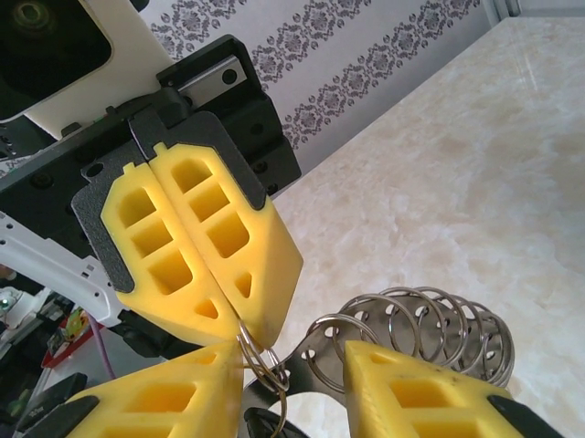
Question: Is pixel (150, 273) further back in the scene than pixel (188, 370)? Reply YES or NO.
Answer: YES.

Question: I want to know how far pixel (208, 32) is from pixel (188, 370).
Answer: The distance is about 0.667 metres.

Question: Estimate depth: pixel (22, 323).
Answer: Its depth is about 1.195 metres.

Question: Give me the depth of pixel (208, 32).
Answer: I'd say 0.620 metres.

